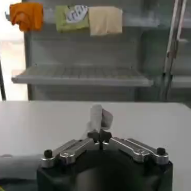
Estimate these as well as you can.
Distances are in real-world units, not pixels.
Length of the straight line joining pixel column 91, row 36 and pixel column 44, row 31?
0.4 metres
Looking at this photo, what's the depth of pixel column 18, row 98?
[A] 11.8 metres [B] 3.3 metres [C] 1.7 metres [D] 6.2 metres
C
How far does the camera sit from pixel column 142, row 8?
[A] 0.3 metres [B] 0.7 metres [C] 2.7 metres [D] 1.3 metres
D
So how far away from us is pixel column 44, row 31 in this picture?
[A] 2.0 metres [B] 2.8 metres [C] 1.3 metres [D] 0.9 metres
C
